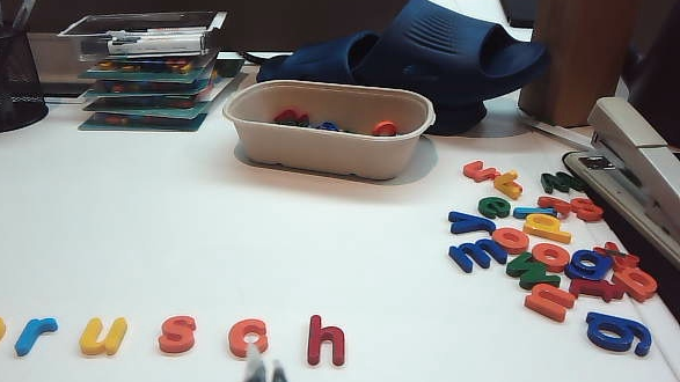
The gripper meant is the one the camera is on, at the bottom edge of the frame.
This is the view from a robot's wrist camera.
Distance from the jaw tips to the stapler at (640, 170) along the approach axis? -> 27 centimeters
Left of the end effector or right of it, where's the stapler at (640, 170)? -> Right
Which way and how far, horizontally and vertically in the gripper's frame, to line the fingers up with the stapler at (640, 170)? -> Right 24 centimeters, then down 12 centimeters
